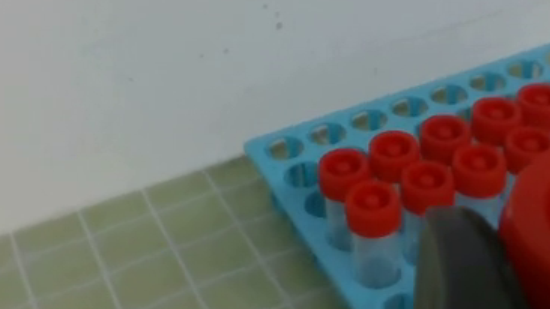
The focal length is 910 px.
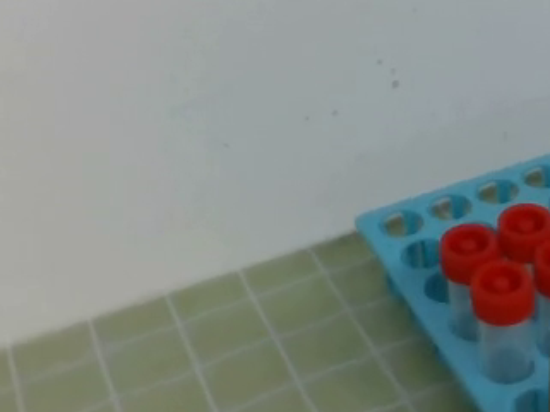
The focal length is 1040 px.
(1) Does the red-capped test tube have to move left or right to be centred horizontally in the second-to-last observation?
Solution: left
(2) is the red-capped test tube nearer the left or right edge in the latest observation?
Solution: right
